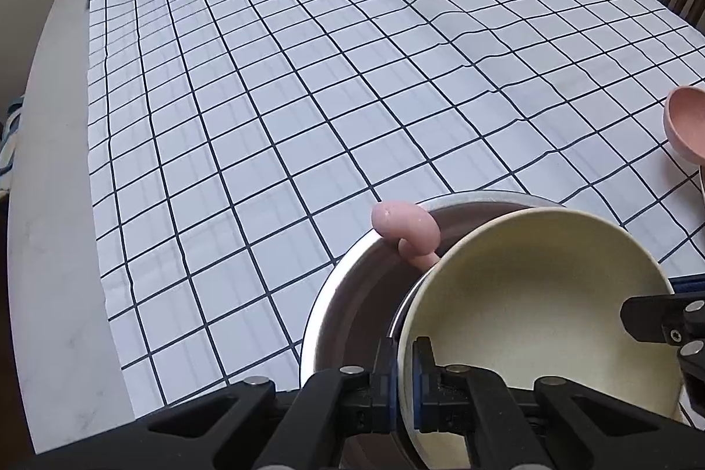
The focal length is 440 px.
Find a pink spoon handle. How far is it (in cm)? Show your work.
Location: (405, 222)
Endpoints: (395, 244), (427, 211)
Apparent size = sqrt((427 - 395)^2 + (244 - 211)^2) = 46 px
Actual size ≈ 2.2 cm
Distance from the camera = focal length * actual size / apparent size = 440 * 2.2 / 46 = 21.0 cm
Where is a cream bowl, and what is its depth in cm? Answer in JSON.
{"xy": [532, 315], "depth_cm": 18.2}
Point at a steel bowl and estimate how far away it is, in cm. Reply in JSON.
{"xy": [350, 286], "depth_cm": 20.8}
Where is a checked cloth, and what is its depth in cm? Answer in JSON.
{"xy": [350, 59], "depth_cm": 36.9}
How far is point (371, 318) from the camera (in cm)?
21.4
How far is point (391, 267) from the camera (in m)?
0.216
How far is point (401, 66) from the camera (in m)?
0.362
